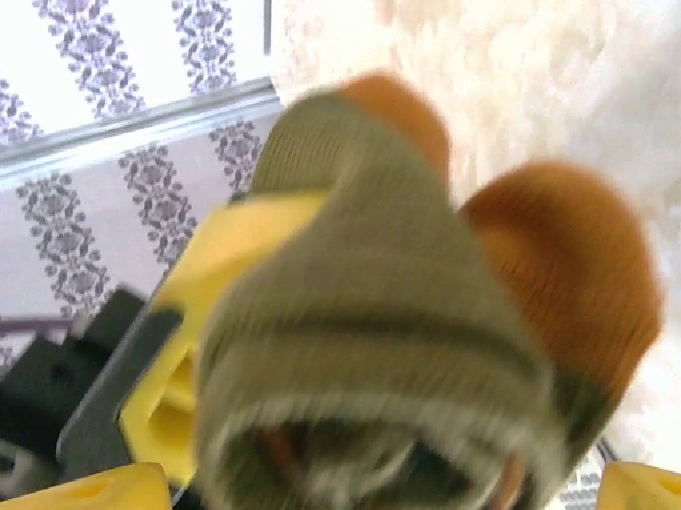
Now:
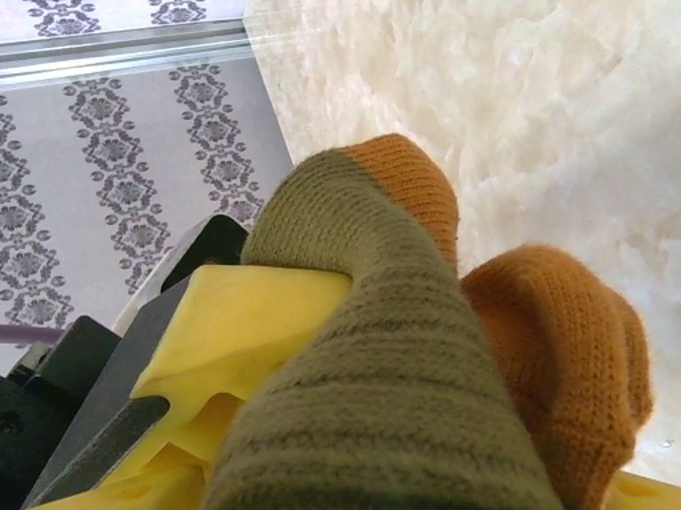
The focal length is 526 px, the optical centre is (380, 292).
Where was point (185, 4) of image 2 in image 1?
[218, 71]
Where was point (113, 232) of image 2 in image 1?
hidden
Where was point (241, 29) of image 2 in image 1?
[270, 86]
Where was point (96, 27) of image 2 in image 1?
[142, 103]
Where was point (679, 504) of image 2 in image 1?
on the gripper
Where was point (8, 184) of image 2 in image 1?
[77, 252]
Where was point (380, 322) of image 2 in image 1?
moved
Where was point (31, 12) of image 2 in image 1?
[87, 99]
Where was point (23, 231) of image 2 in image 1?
[92, 293]
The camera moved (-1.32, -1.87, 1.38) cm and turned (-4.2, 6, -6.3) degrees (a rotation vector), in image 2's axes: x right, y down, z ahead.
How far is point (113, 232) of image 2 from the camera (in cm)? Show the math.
Same point in image 1: hidden, so can't triangulate
Depth by eye ≈ 66.5 cm
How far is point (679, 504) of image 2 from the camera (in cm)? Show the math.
Same point in image 1: it moves with the camera, so can't triangulate
Depth by eye ≈ 7.6 cm
